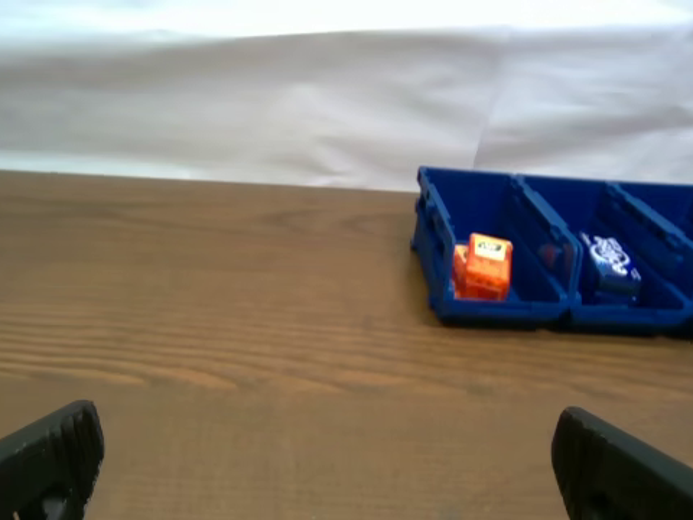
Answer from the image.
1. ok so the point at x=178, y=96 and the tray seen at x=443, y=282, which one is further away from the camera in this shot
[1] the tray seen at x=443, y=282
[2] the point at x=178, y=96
2
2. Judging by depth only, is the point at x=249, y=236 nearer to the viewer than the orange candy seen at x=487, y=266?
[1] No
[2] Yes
1
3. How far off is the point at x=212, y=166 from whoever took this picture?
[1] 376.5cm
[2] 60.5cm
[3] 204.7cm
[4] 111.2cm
2
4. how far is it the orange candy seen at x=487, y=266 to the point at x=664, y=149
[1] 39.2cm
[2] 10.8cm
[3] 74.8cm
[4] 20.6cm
1
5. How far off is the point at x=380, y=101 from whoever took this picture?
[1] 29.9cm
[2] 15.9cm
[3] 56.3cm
3
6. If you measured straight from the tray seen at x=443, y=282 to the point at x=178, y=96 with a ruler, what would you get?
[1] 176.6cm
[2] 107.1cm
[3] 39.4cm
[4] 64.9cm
3
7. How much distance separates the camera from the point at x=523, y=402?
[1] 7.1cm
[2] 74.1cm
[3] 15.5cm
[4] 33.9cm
4
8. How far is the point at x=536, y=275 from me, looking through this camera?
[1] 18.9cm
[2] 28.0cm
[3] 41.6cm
3
